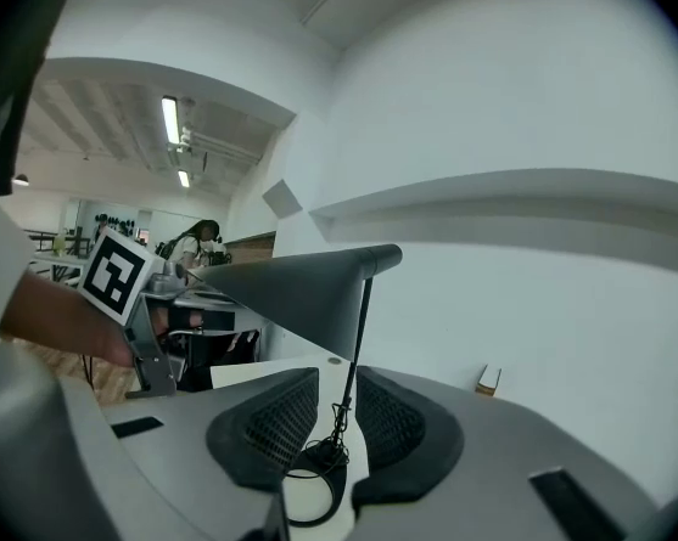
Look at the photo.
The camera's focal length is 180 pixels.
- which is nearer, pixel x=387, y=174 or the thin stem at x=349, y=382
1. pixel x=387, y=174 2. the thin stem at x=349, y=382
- 2.
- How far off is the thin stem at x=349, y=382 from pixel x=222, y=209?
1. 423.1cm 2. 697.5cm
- 2.
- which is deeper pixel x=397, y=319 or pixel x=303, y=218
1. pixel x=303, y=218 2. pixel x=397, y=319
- 1.
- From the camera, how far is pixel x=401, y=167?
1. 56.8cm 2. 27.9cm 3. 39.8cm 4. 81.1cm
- 1.
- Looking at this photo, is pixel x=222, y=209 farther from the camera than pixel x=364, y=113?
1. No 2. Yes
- 2.
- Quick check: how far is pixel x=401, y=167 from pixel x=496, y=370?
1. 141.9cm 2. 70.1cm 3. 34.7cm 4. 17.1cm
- 2.
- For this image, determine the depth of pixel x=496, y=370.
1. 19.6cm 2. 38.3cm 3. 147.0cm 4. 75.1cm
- 2.
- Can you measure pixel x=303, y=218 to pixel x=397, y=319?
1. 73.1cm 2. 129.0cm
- 1.
